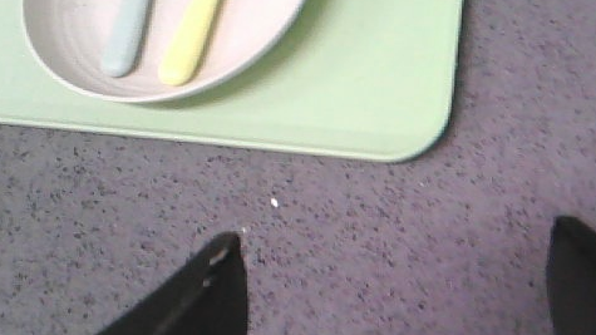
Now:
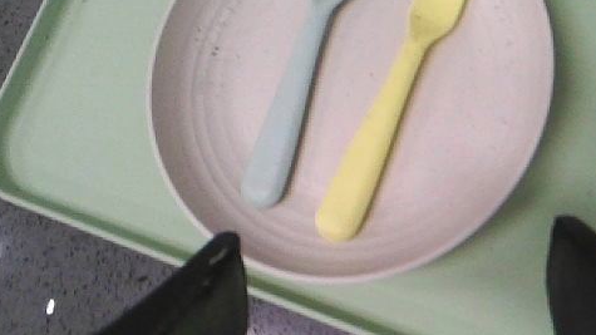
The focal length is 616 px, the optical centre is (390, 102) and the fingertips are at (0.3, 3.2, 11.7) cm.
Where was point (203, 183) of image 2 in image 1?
[70, 66]
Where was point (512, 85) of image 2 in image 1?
out of view
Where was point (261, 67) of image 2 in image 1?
out of view
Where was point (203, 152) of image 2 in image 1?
[71, 50]
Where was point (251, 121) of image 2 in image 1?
[106, 23]
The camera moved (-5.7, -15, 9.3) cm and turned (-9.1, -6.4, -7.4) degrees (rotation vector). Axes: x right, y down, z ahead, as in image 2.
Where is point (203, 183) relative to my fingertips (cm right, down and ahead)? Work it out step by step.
In image 1: (70, 66)
Lens distortion: small
Corrected for the turn = (70, 66) rotated by (9.1, 6.4, 7.4) degrees = (159, -66)
Disparity in y = -66 - 183 = -249 px
Pixels from centre = -66 - 102 = -168 px
Depth = (focal length * move down - pixels from centre * move ahead) / disparity = (616 * (-15) - (-168) * 9.3) / (-249) = (-9240 - (-1562.4)) / (-249) = -7677.6 / (-249) = 30.8 cm
Right of the camera = (x - centre x) * depth / focal length = (203 - 390) * 30.8 / 616 = -9.4 cm
Down from the camera = (y - centre y) * depth / focal length = (183 - 102) * 30.8 / 616 = 4.1 cm
From the fingertips = (right, down, depth) - fingertips = (-9.4, 4.1, 30.8) - (0.3, 3.2, 11.7) = (-9.7, 0.9, 19.1) cm
Would the fingertips close on that exact spot? no
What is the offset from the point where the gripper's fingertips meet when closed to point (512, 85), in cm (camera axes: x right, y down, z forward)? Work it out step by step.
In image 1: out of view, so can't triangulate
Depth ≈ 29.4 cm
Right of the camera = (x - centre x) * depth / focal length = (512 - 390) * 29.4 / 616 = 5.8 cm
Down from the camera = (y - centre y) * depth / focal length = (85 - 102) * 29.4 / 616 = -0.8 cm
From the fingertips = (right, down, depth) - fingertips = (5.8, -0.8, 29.4) - (0.3, 3.2, 11.7) = (5.5, -4.0, 17.7) cm
Would the fingertips close on that exact spot? no
